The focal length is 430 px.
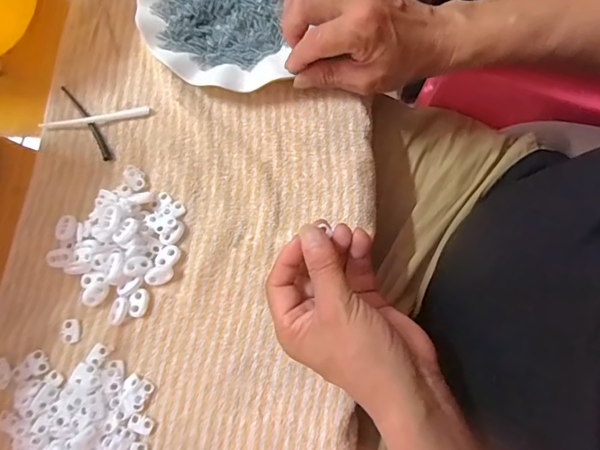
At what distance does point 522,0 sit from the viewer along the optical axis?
0.346 meters

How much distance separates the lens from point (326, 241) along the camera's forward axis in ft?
0.957

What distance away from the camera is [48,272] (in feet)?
1.172

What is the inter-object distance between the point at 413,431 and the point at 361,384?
3.9 centimetres

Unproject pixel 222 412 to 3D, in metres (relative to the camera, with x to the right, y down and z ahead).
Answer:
(-0.058, 0.141, 0.326)

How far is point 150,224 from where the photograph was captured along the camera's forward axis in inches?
13.98

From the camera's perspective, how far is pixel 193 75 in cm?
37.4

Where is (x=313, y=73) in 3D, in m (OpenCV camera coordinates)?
(0.011, -0.125, 0.358)

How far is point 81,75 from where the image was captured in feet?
1.320

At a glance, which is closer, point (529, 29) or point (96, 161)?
point (529, 29)

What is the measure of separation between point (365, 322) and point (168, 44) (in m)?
0.295

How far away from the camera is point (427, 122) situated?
42.2cm

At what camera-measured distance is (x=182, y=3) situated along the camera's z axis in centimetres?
38.8

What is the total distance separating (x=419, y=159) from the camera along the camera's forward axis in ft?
1.387

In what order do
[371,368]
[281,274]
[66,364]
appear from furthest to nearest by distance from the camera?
[66,364] → [281,274] → [371,368]

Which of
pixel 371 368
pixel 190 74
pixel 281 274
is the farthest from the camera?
pixel 190 74

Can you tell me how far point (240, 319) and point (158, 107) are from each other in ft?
0.659

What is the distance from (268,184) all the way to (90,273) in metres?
0.159

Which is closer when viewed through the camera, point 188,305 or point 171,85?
point 188,305

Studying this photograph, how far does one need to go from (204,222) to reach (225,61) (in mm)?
145

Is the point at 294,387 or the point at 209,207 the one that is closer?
the point at 294,387

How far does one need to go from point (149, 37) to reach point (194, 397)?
0.305m

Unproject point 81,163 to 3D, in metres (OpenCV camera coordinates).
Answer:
(-0.189, -0.053, 0.378)
